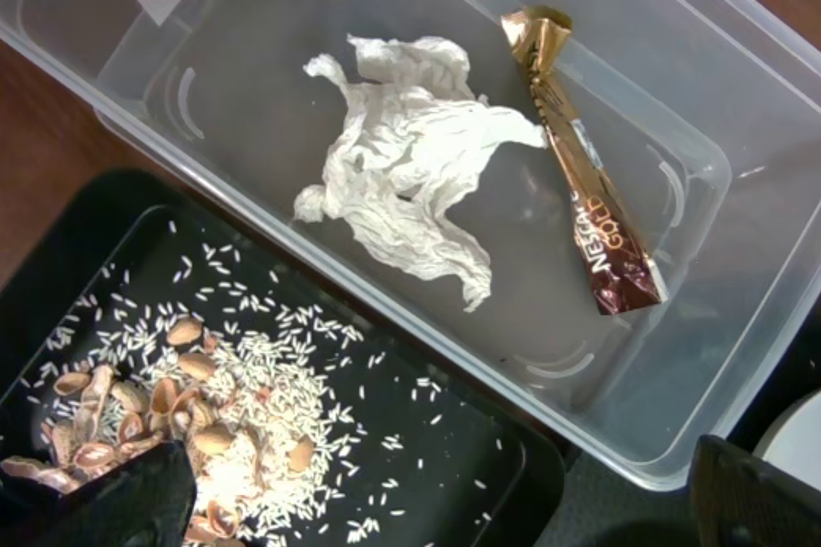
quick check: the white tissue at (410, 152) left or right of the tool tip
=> left
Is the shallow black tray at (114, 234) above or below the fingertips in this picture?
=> above
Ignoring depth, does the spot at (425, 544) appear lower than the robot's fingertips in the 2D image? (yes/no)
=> yes
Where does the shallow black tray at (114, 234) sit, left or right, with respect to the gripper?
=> left
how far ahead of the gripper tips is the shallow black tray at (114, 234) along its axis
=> approx. 18.0 cm
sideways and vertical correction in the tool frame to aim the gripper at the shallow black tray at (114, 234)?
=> 17.4 cm left / 2.1 cm down
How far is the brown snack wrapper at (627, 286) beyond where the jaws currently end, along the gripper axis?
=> approx. 17.3 cm
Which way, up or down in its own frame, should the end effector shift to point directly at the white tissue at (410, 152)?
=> up
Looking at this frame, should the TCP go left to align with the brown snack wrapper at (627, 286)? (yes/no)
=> no
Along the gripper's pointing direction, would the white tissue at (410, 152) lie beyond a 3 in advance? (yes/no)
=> yes
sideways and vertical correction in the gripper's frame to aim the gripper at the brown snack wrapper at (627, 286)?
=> 9.7 cm right / 4.7 cm down
